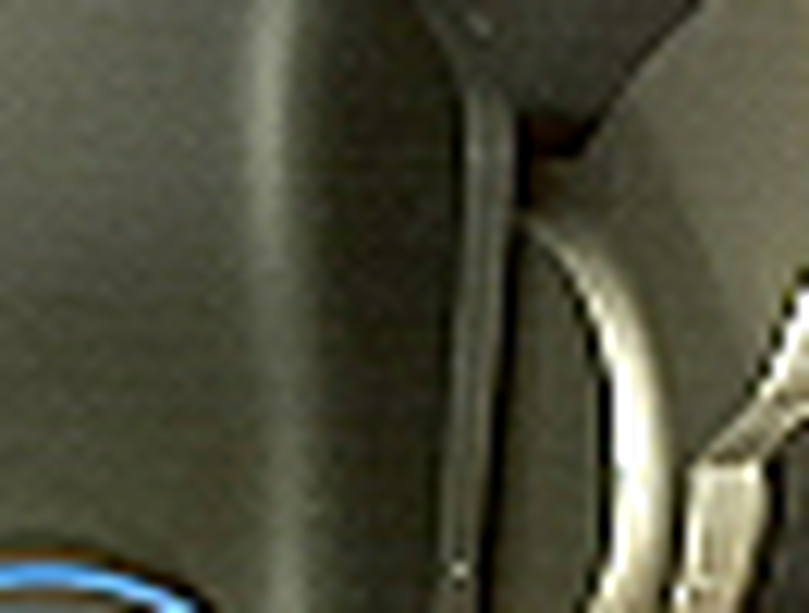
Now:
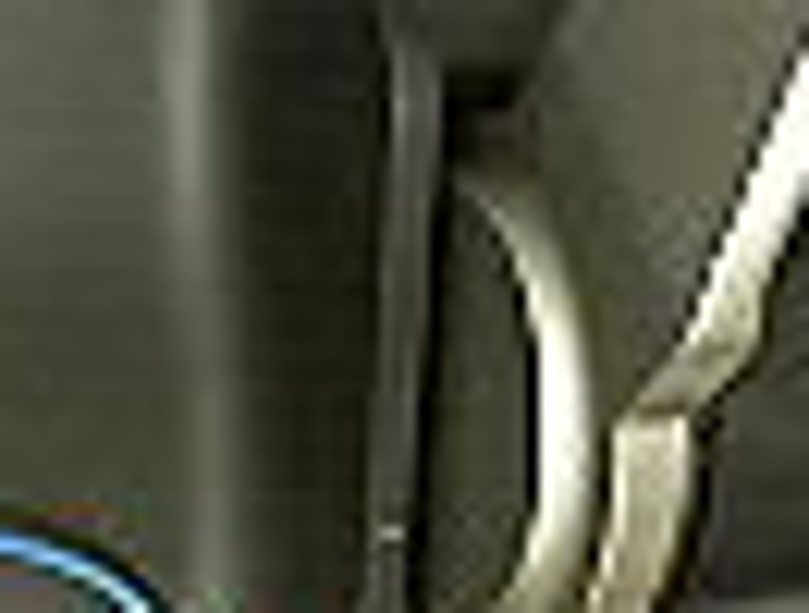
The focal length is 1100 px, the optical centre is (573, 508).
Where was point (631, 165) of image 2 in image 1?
[707, 213]
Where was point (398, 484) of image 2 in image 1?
[470, 518]
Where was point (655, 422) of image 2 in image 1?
[729, 462]
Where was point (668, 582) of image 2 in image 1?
[741, 610]
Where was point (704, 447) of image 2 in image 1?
[777, 485]
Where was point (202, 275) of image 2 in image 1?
[279, 313]
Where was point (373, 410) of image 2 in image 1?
[447, 445]
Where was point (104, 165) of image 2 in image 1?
[187, 208]
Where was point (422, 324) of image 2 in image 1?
[495, 362]
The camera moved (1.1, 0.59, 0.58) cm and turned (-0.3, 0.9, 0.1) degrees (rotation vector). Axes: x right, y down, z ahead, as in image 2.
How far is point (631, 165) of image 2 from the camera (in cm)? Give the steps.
Match in image 1: (707, 213)
Lens distortion: small
With the camera's turn undone = (707, 213) rotated by (0.3, -0.9, -0.1) degrees = (689, 207)
Shift in x = 689 − 631 = 58 px
Pixels from centre = 689 − 573 = 116 px
Depth = (focal length × move right − pixels from centre × move ahead) ÷ shift = (1100 × 1.1 − 116 × 0.58) ÷ 58 = (1210 − 67.28) ÷ 58 = 1142.72 ÷ 58 = 19.7 cm
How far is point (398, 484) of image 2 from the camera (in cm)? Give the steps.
Match in image 1: (470, 518)
Lens distortion: small
With the camera's turn undone = (470, 518) rotated by (0.3, -0.9, -0.1) degrees = (453, 512)
Shift in x = 453 − 398 = 55 px
Pixels from centre = 453 − 573 = -120 px
Depth = (focal length × move right − pixels from centre × move ahead) ÷ shift = (1100 × 1.1 − (-120) × 0.58) ÷ 55 = (1210 − (-69.6)) ÷ 55 = 1279.6 ÷ 55 = 23.3 cm
